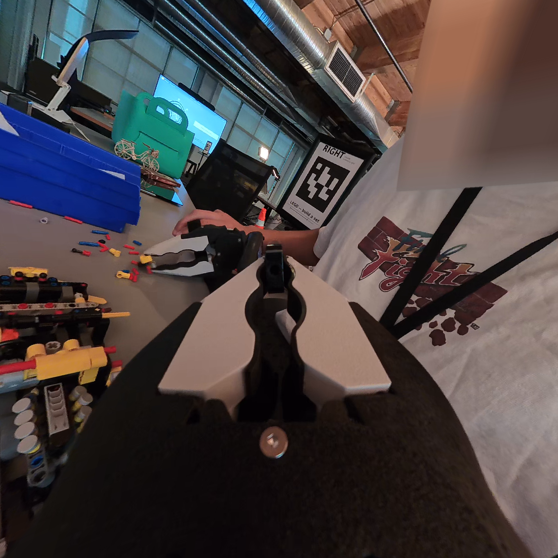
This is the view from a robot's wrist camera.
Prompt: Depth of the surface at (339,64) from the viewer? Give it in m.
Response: The estimated depth of the surface at (339,64) from the camera is 3.17 meters.

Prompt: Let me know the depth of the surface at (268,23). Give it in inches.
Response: The camera sees the surface at (268,23) at a depth of 115 inches.

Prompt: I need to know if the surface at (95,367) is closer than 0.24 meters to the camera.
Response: yep

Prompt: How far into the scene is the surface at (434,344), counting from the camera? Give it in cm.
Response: The depth of the surface at (434,344) is 21 centimeters.

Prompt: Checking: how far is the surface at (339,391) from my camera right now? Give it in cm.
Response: Relative to the camera, the surface at (339,391) sits at a depth of 6 centimeters.

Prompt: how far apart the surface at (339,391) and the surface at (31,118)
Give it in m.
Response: The segment joining the surface at (339,391) and the surface at (31,118) has a length of 0.71 meters.

